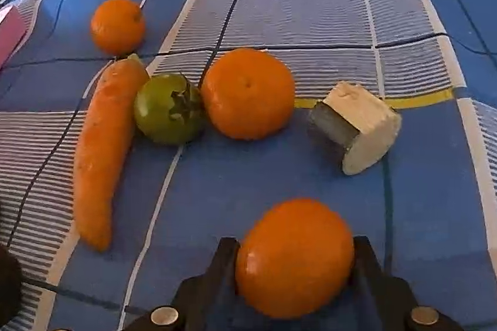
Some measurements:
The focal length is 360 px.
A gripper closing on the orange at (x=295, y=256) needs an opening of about 32 millimetres.
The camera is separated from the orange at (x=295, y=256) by 97 millimetres.
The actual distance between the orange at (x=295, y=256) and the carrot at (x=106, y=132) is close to 103 millimetres.
